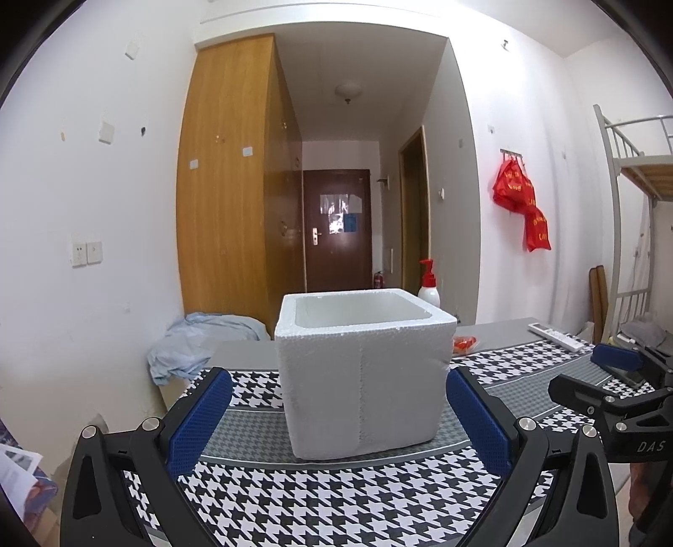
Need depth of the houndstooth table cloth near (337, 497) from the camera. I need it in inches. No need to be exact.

8 in

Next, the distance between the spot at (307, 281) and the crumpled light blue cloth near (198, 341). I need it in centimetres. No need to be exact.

288 cm

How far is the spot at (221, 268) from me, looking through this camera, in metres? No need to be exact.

1.42 m

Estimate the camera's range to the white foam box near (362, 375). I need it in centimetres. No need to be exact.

23 cm

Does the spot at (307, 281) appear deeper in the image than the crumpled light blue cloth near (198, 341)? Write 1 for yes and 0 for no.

1

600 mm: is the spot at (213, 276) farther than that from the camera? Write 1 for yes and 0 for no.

1

